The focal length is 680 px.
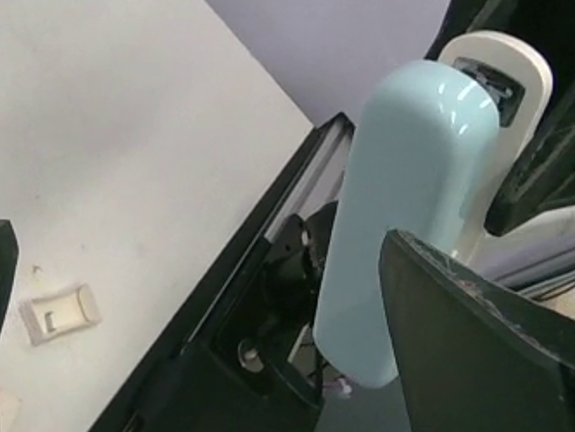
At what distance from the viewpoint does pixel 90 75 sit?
1.990ft

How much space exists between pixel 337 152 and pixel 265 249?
214mm

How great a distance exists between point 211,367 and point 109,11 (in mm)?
363

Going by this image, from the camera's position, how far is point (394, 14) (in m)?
0.769

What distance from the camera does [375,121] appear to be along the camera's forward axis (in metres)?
0.156

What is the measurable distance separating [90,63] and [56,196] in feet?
0.502

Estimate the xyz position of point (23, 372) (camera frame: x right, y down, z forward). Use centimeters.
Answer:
(-18.0, 10.6, 45.4)

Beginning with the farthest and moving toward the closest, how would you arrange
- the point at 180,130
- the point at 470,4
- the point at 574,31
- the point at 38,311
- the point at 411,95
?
the point at 180,130 > the point at 38,311 > the point at 574,31 > the point at 470,4 > the point at 411,95

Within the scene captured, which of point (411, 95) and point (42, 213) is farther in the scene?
point (42, 213)

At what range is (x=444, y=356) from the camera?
0.111m

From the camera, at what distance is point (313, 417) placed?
0.624 metres

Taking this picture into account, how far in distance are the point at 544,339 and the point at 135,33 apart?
2.125ft

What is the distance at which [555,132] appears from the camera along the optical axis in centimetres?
18.3

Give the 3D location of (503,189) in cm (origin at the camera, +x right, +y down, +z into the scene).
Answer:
(5.5, -0.7, 18.0)

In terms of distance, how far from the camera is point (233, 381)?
1.896 ft

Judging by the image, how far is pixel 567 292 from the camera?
913 mm

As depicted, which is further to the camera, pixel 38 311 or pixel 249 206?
pixel 249 206

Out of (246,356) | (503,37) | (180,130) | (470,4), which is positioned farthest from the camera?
(180,130)

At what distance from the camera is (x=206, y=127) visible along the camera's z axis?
690 millimetres

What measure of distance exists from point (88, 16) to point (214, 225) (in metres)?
0.239

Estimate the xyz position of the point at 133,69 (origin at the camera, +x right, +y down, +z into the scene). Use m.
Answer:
(-0.152, -0.144, 0.651)

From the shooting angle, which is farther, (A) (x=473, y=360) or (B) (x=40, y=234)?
(B) (x=40, y=234)

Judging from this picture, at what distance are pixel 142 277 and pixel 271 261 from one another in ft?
0.454
